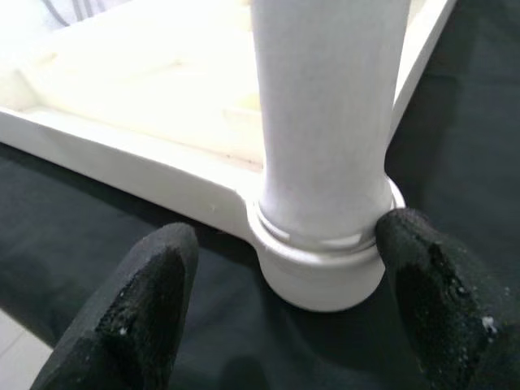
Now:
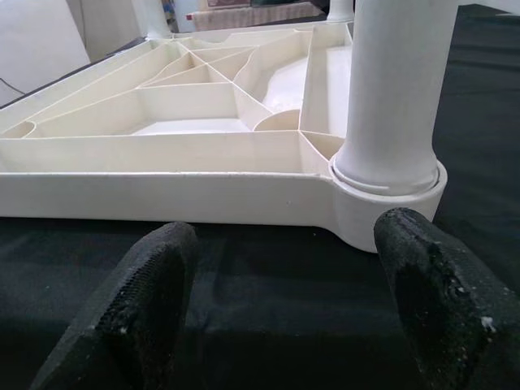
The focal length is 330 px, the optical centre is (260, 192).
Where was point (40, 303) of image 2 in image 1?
out of view
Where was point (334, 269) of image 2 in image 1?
hidden
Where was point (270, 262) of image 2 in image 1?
hidden
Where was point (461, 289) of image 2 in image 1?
on the gripper
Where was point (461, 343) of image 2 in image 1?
on the gripper
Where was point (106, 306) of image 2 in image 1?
on the gripper
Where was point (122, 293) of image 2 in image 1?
on the gripper
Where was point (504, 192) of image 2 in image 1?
hidden
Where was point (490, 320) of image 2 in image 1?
on the gripper
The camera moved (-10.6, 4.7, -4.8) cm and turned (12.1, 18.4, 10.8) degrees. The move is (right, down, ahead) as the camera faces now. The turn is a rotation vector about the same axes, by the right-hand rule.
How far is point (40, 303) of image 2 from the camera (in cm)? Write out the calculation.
In image 1: out of view, so can't triangulate
Depth by eye ≈ 16.8 cm
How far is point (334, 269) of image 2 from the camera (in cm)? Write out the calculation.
In image 1: hidden, so can't triangulate
Depth by eye ≈ 16.3 cm
